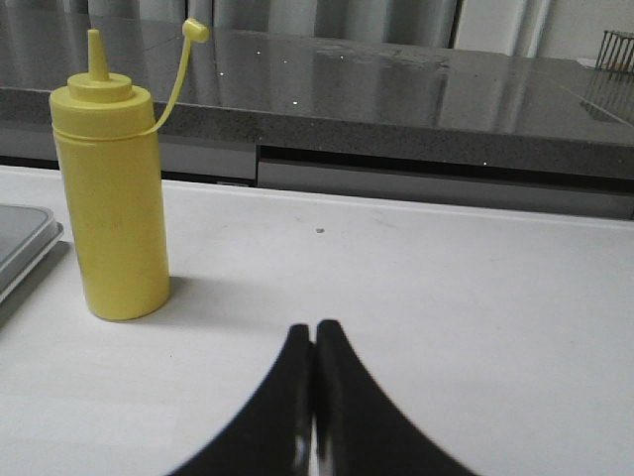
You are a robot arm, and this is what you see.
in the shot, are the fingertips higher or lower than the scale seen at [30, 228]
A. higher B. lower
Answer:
B. lower
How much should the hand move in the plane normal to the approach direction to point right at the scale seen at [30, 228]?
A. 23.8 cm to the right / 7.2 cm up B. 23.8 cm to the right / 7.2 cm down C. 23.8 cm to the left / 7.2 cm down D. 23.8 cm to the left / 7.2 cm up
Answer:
C. 23.8 cm to the left / 7.2 cm down
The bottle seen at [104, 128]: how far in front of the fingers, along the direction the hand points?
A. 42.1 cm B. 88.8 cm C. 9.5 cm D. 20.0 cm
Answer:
D. 20.0 cm
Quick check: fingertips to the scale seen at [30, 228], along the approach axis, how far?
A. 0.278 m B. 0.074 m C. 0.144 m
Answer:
A. 0.278 m
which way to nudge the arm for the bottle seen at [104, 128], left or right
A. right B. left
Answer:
B. left
